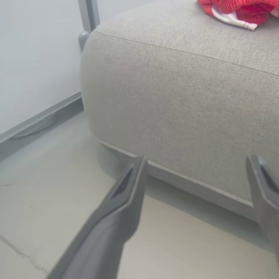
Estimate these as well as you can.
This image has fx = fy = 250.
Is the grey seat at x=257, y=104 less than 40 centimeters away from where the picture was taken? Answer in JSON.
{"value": true}

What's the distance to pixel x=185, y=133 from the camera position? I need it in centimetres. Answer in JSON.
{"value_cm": 38.3}

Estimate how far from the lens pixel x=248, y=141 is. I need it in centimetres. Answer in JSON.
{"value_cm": 31.7}

